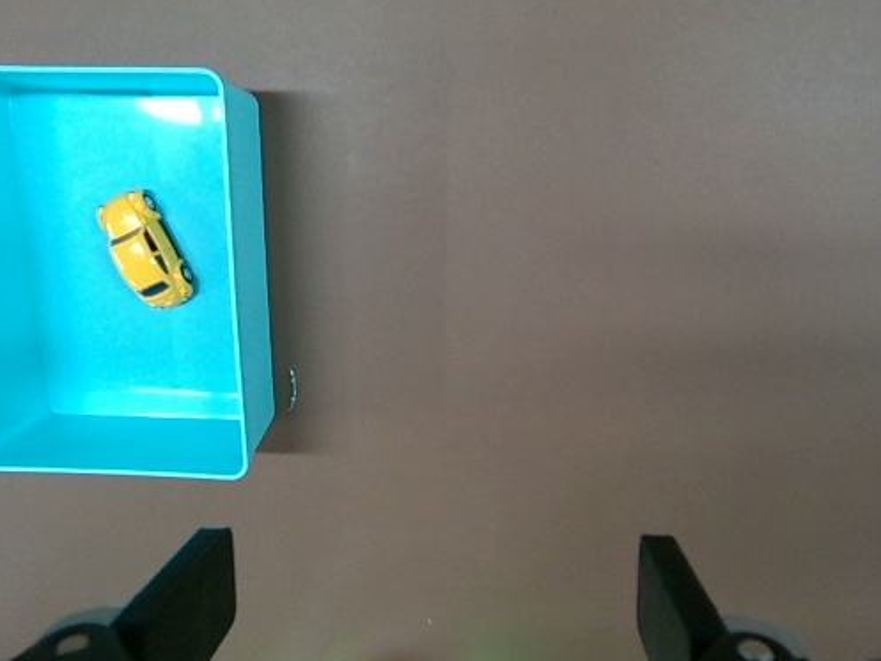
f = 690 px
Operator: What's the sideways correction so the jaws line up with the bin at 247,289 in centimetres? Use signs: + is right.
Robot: -18.1
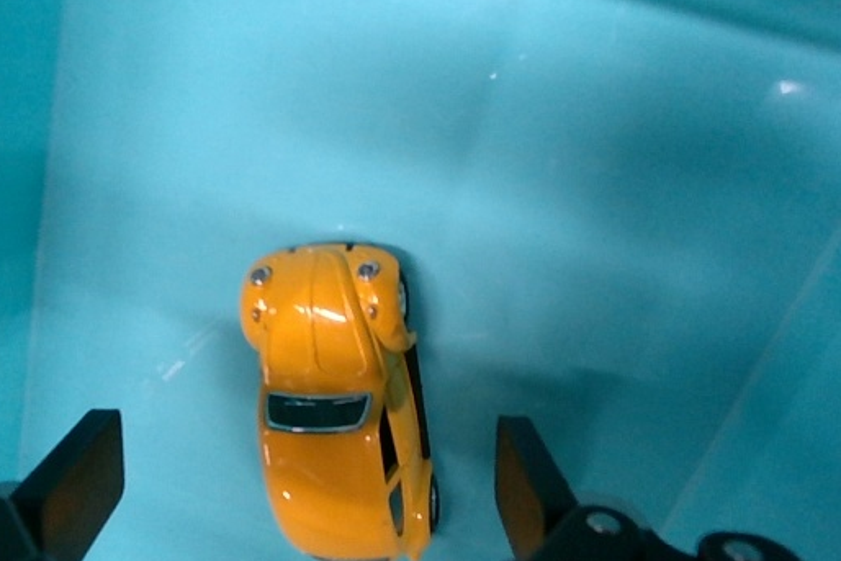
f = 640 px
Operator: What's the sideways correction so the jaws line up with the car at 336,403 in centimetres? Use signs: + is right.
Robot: 0.7
